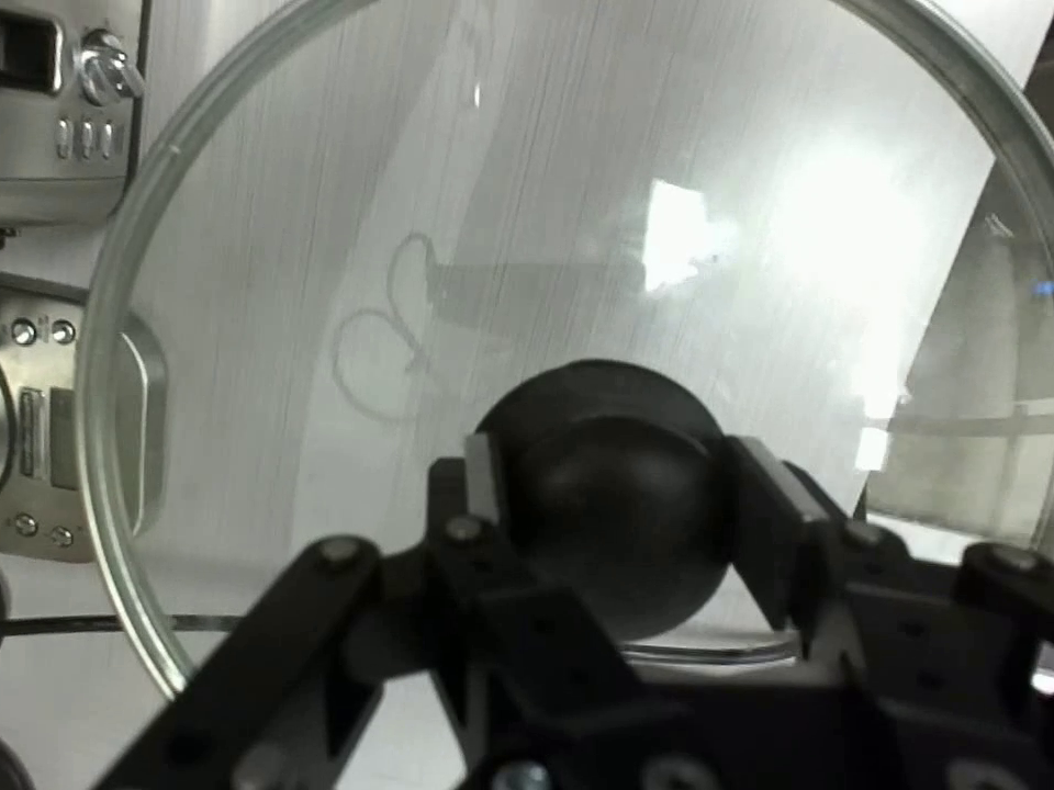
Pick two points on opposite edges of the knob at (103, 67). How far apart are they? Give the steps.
Physical size ≈ 2.4 cm
Edges: (79, 73), (130, 61)
Apparent size = √((130 − 79)² + (73 − 61)²) = 52 px
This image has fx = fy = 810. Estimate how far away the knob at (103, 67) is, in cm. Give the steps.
Distance from the camera = focal length × physical size / apparent size = 810 × 2.4 / 52 = 37.4 cm
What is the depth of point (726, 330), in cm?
42.4
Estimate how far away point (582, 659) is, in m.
0.092
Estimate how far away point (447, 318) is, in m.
0.447
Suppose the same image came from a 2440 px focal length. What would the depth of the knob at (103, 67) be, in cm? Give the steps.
Distance from the camera = focal length × physical size / apparent size = 2440 × 2.4 / 52 = 112.6 cm
